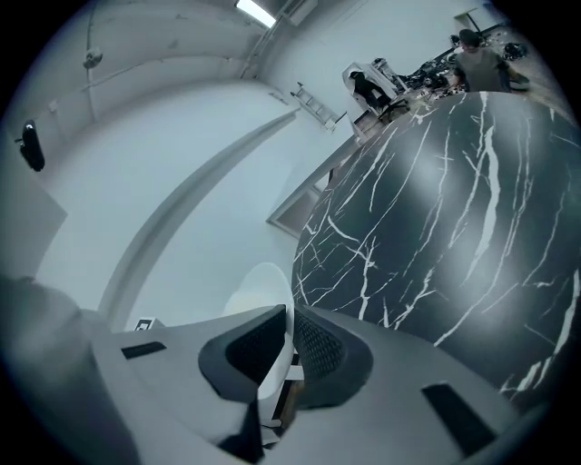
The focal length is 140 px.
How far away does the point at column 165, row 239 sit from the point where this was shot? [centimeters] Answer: ~76.2 cm.
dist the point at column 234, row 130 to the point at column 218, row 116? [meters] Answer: ~0.332 m.
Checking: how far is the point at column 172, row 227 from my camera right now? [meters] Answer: ~0.815 m.
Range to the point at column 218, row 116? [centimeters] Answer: ~124.5 cm.
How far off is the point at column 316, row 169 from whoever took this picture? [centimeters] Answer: ~76.8 cm.
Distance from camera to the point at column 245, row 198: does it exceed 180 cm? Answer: No.
